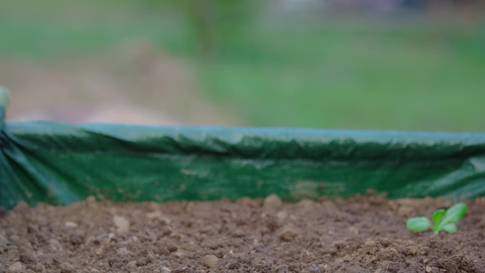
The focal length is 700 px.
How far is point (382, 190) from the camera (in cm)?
78.6
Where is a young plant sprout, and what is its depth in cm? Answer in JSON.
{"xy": [439, 220], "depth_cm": 69.4}
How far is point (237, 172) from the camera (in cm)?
77.6
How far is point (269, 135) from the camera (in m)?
0.76
